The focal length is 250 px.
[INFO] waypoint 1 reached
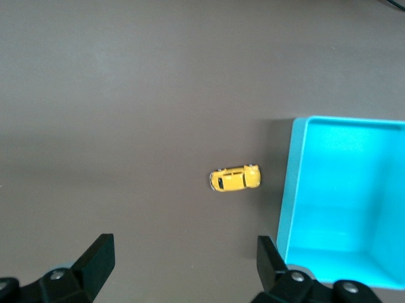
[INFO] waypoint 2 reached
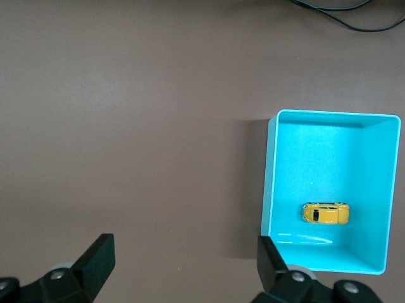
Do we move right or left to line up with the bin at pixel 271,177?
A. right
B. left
A
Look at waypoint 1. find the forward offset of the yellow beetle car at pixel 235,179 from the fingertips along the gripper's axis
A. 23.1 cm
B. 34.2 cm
B
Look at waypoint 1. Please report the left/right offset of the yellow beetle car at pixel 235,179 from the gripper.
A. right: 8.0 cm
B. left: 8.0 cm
A
